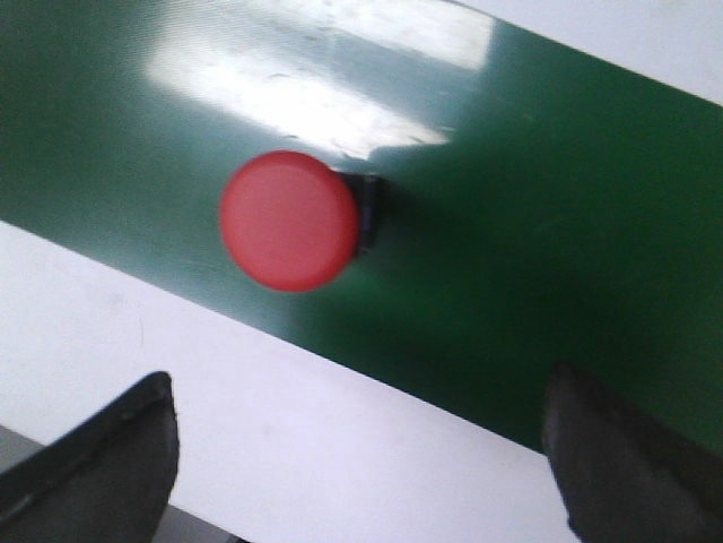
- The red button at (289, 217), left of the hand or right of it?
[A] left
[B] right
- A
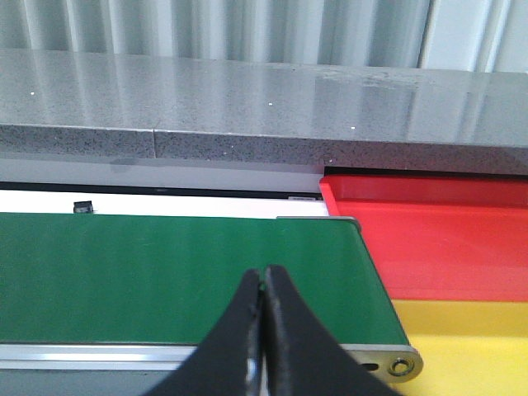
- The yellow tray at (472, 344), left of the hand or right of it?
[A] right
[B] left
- A
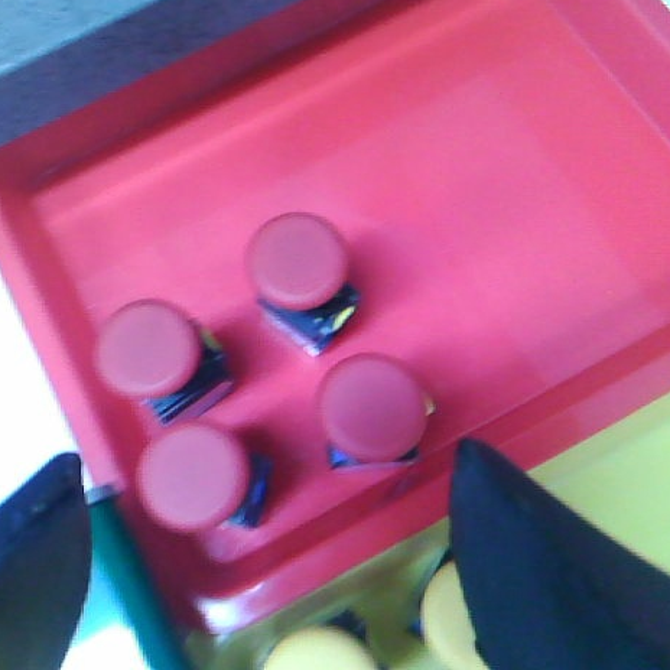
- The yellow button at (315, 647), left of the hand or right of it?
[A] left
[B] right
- B
